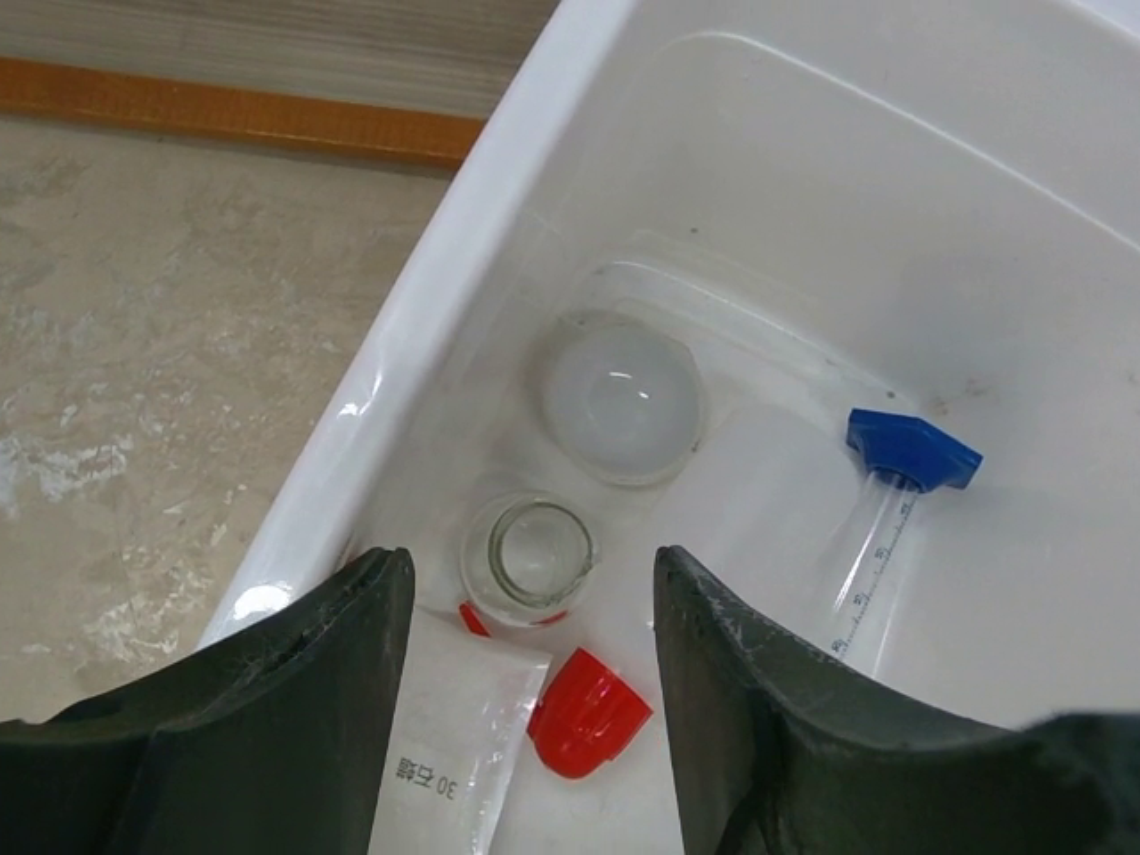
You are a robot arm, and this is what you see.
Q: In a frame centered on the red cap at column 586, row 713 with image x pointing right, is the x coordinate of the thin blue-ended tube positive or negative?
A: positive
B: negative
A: A
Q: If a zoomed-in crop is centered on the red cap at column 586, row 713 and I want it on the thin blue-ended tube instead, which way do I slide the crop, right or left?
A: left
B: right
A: B
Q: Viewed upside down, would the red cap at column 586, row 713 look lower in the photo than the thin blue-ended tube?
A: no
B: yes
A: A
